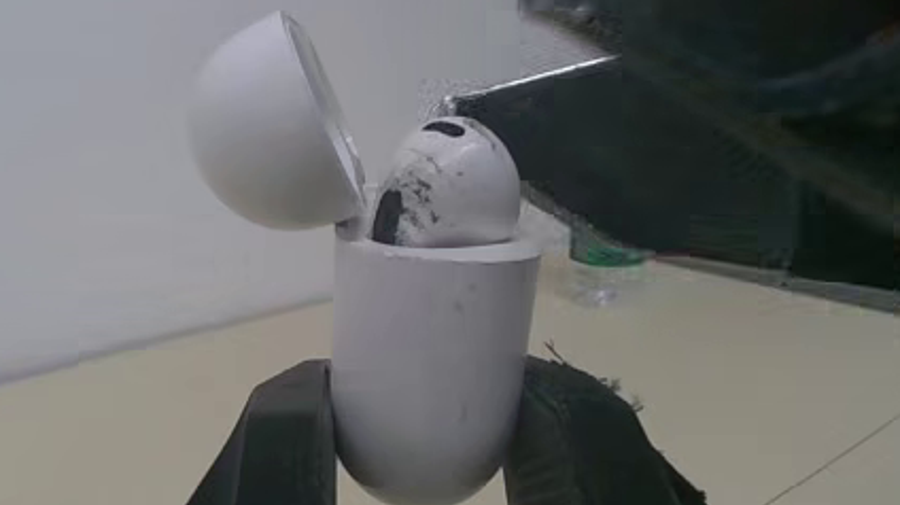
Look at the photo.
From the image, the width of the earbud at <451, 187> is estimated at 0.5 inches.
